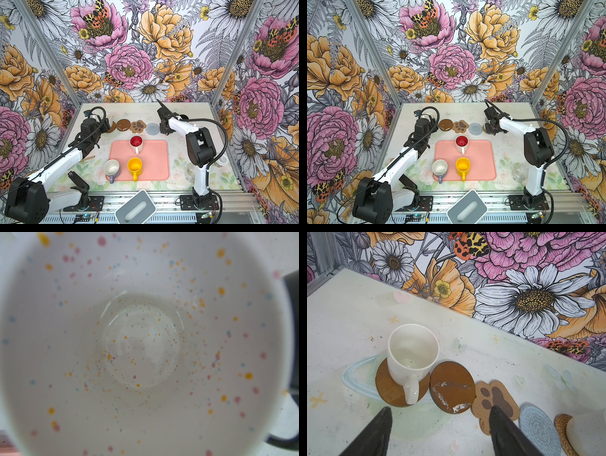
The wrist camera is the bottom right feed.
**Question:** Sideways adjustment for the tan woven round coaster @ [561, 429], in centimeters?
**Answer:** Right: 29.8 cm.

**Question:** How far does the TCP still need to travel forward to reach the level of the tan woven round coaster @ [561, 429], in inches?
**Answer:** 6.0 in.

